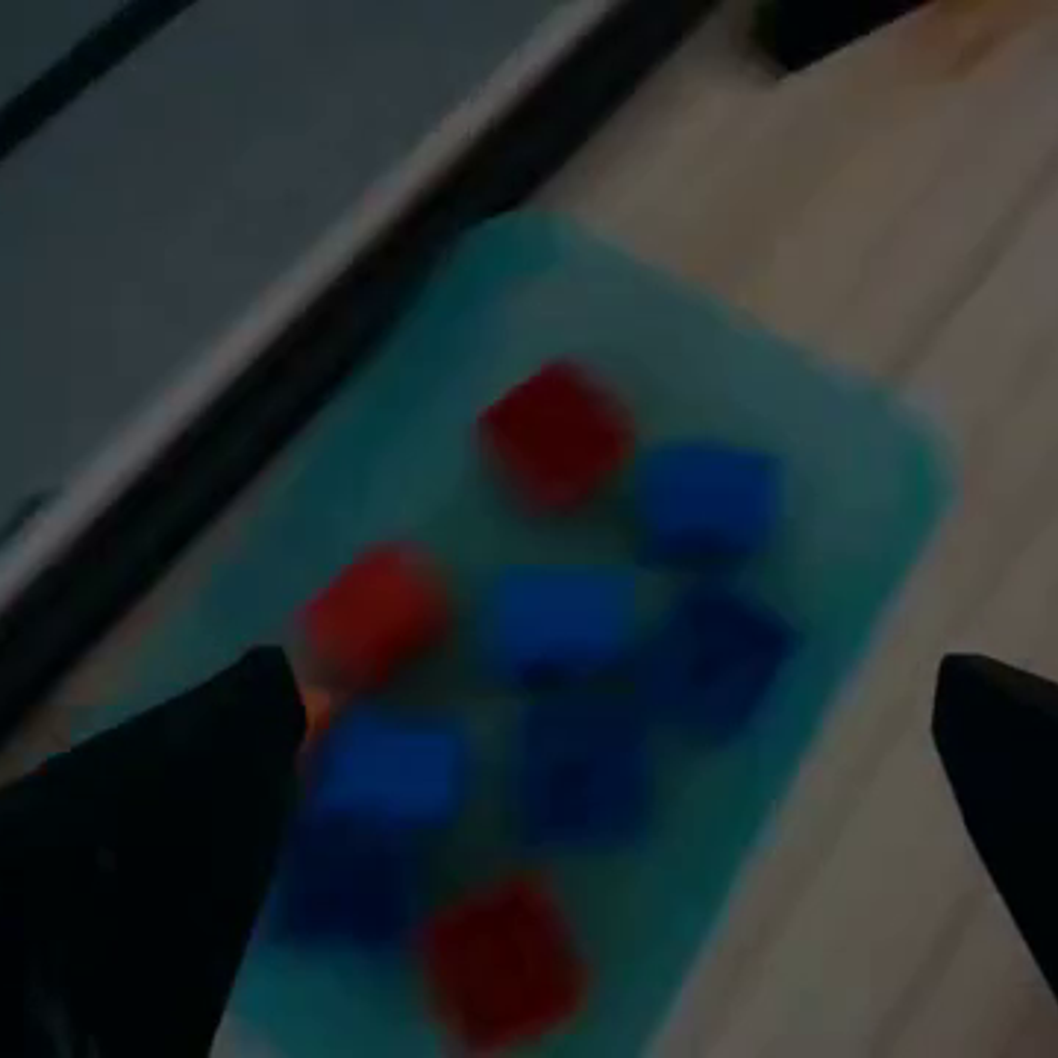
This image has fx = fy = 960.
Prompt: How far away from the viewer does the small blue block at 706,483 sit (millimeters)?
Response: 243 millimeters.

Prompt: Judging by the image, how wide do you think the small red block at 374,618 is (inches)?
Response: 1.3 inches.

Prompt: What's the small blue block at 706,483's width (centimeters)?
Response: 3.5 centimeters.

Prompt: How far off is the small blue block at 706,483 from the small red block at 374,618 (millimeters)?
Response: 90 millimeters.

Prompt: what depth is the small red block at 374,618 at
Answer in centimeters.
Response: 23.2 centimeters.

